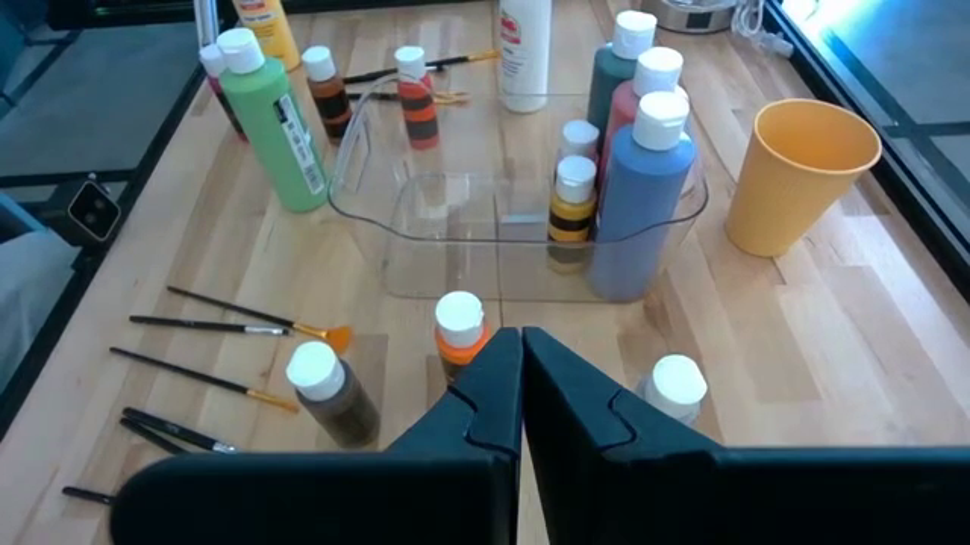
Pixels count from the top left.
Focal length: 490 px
**Question:** Counting objects from the left edge of the photo, would the white bottle at (517,28) be counted before the green paint bottle at (253,80)?
**Answer:** no

**Question:** If the smooth white cap at (314,370) is dragged toward the white bottle at (517,28), which side of the smooth white cap at (314,370) leads, left or right?
**Answer:** right

**Question:** Using clock directions with 12 straight ahead, is the smooth white cap at (314,370) nearer 9 o'clock or 3 o'clock for someone behind the camera facing the same way?
**Answer:** 9 o'clock

**Question:** Would pulling the green paint bottle at (253,80) to the left bring it closer to the centre of the photo?
**Answer:** no

